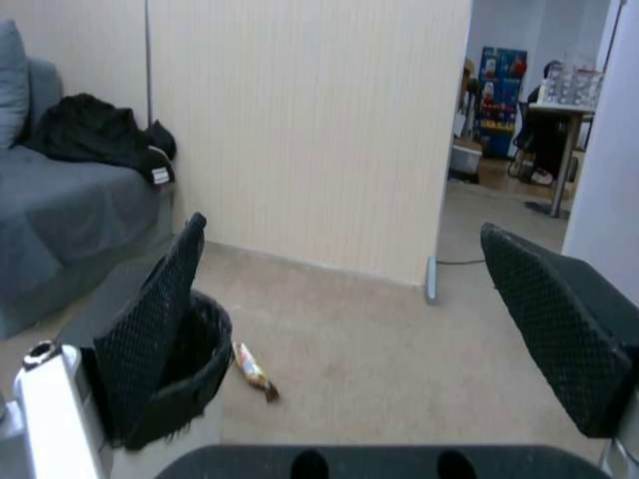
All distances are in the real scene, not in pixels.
Please determine how far apart pixel (363, 136) and pixel (487, 321) are.
0.73 m

Pixel (467, 170) and the black clothing located at (160, 175): which of them is farther from the lens?
Farther: pixel (467, 170)

From the camera, how far is pixel (369, 115)?
1.32 m from the camera.

